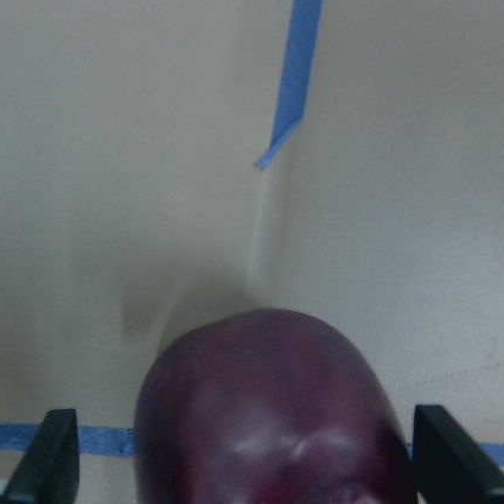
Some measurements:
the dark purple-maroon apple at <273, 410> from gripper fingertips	1 inch
